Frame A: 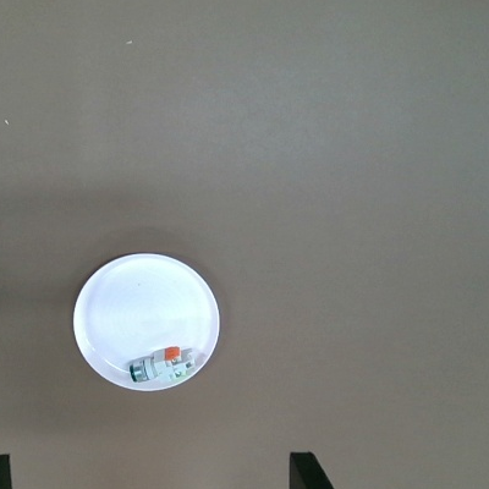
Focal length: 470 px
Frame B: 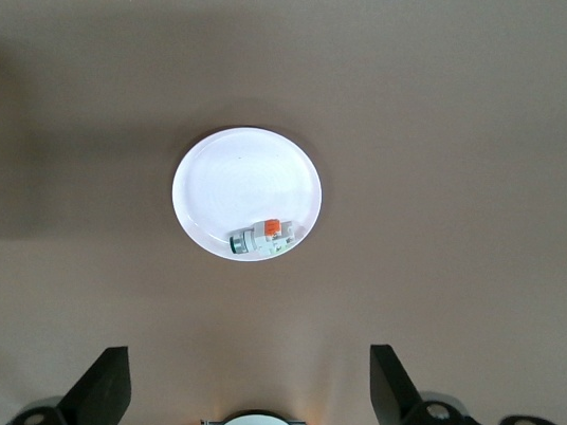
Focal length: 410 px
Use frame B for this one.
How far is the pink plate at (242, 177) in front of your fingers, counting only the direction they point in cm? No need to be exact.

36

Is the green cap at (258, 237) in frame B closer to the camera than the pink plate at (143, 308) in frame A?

Yes

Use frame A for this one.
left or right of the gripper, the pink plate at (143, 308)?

left

